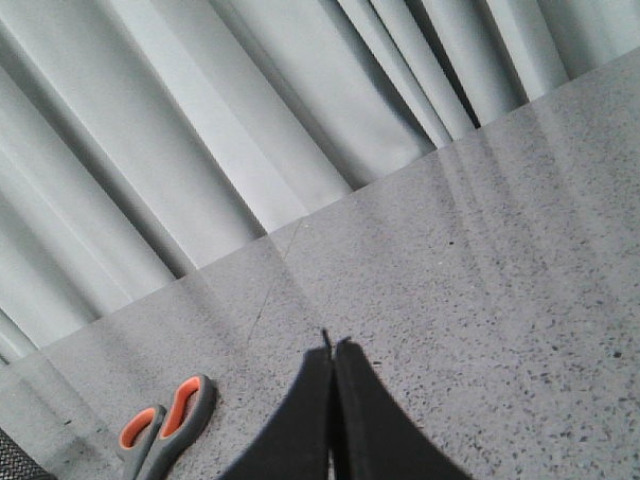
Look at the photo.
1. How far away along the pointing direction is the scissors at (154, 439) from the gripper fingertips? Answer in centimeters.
About 18.5 centimeters, forward only.
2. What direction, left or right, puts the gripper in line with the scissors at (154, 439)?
Left, that's it.
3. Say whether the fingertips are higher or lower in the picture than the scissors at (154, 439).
In the picture, the fingertips appear higher than the scissors at (154, 439).
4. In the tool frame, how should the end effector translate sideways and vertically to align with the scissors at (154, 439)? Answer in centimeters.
The gripper should go 12.0 centimeters to the left and 17.5 centimeters down.
